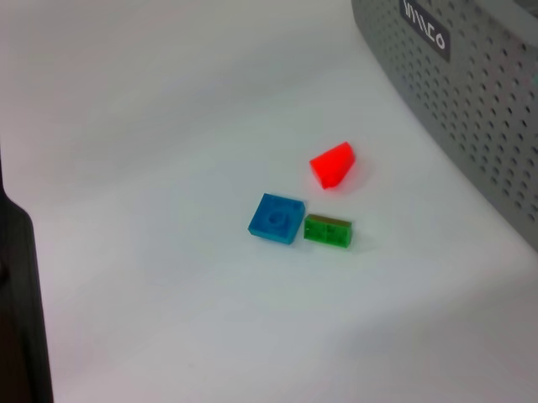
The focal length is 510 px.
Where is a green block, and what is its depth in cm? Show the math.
Pixel: (324, 230)
Edge pixels: (305, 226), (351, 235)
Span in pixels = √((351 - 305)² + (235 - 226)²) = 47 px
Actual span ≈ 3.3 cm
Depth = focal length · actual span / span in pixels = 510 · 3.3 / 47 = 35.8 cm
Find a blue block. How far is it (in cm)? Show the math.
Pixel: (277, 218)
Edge pixels: (256, 211), (299, 225)
Span in pixels = √((299 - 256)² + (225 - 211)²) = 45 px
Actual span ≈ 3.4 cm
Depth = focal length · actual span / span in pixels = 510 · 3.4 / 45 = 38.5 cm
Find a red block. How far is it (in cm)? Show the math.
Pixel: (331, 167)
Edge pixels: (317, 176), (354, 156)
Span in pixels = √((354 - 317)² + (176 - 156)²) = 42 px
Actual span ≈ 3.2 cm
Depth = focal length · actual span / span in pixels = 510 · 3.2 / 42 = 38.9 cm
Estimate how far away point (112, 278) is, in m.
0.382
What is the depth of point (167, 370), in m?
0.333
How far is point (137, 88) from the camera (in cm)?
49.0
